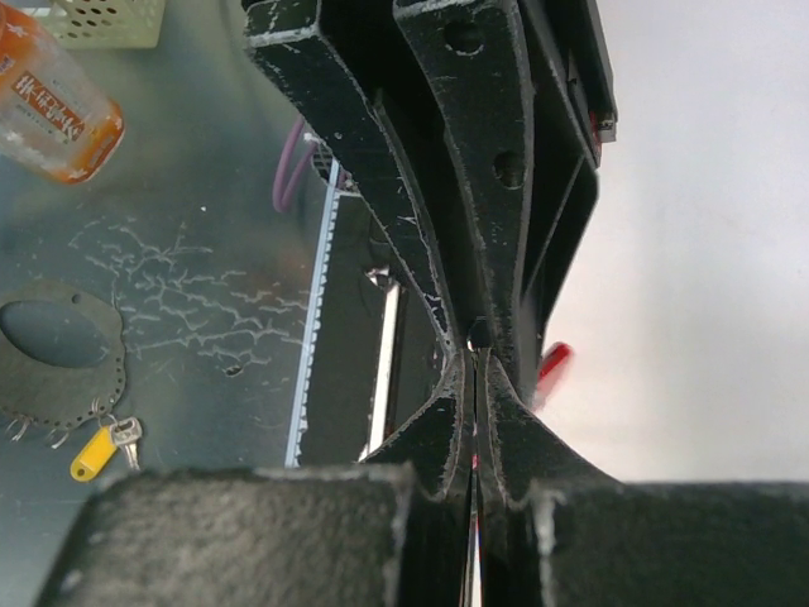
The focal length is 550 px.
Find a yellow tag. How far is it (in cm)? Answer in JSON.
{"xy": [99, 449], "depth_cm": 45.2}
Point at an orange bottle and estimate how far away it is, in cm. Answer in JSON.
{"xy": [20, 95], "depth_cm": 42.9}
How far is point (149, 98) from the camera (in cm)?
55.6
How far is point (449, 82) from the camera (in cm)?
10.8
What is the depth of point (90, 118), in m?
0.491
